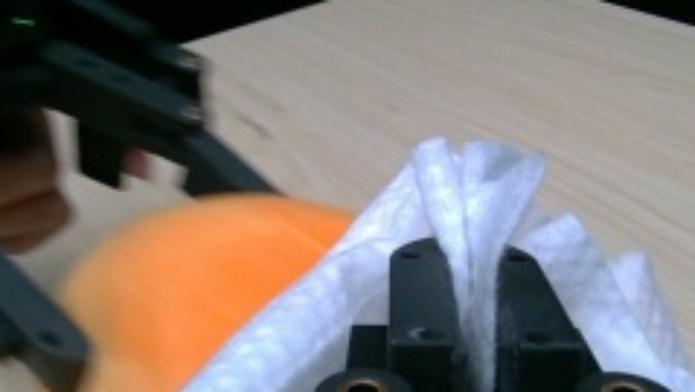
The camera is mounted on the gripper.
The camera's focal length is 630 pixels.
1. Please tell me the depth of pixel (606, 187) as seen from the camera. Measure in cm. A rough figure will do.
Approximately 32 cm
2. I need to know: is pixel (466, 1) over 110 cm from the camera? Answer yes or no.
No
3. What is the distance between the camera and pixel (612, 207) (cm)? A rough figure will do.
Approximately 31 cm
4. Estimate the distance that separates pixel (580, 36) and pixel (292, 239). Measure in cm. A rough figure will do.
Approximately 43 cm
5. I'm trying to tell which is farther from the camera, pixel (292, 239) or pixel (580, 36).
Pixel (580, 36)
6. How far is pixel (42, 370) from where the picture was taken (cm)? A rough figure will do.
Approximately 14 cm
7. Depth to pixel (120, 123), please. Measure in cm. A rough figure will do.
Approximately 20 cm
